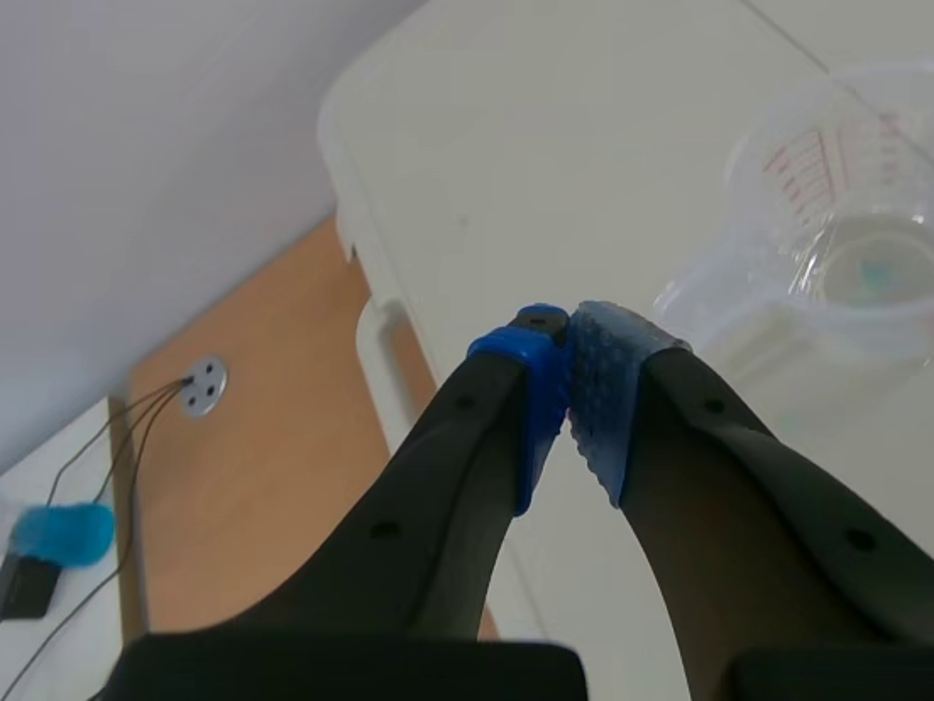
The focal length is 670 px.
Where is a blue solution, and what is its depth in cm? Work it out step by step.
Location: (66, 535)
Edge pixels: (62, 507), (62, 566)
Size in pixels = 566 - 507 = 59 px
Actual size: about 6.3 cm
Depth = focal length * actual size / size in pixels = 670 * 6.3 / 59 = 71.5 cm
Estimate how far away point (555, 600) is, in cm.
28.7
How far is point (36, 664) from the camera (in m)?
0.709
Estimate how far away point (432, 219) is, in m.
0.412
